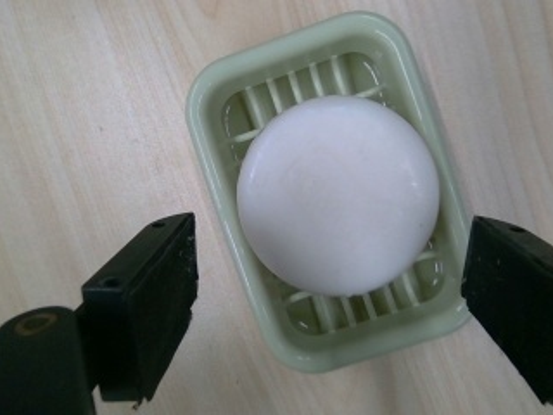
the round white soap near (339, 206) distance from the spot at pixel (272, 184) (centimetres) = 2.1
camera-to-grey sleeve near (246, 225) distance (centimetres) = not found
